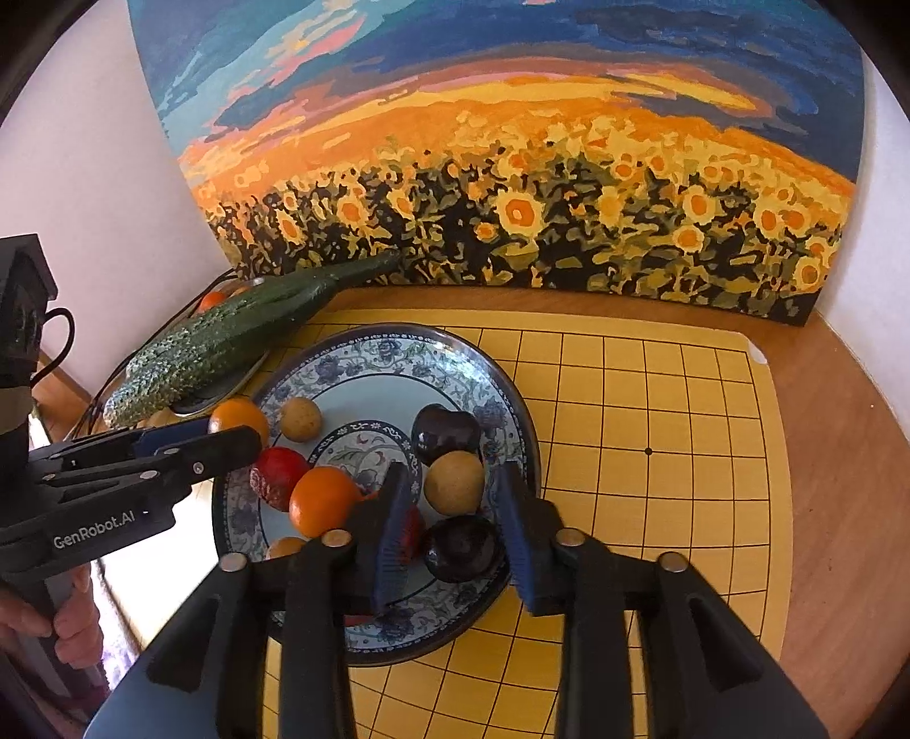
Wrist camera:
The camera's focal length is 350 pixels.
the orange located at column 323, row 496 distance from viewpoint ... 13.1 cm
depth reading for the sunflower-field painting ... 12.2 cm
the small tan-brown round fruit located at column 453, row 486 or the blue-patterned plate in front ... the small tan-brown round fruit
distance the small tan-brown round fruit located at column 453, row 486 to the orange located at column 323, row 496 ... 5.5 cm
